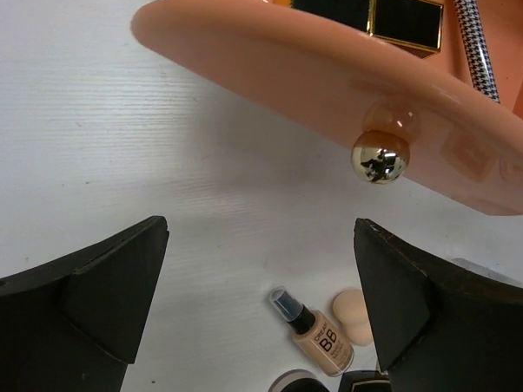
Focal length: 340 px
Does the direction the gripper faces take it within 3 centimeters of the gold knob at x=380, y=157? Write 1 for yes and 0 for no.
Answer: 0
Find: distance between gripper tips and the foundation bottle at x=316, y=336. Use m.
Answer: 0.198
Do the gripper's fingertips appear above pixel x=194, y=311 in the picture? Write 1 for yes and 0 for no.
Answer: 1
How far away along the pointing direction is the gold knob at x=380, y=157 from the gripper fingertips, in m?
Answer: 0.012
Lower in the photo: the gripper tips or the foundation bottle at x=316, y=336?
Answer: the foundation bottle at x=316, y=336
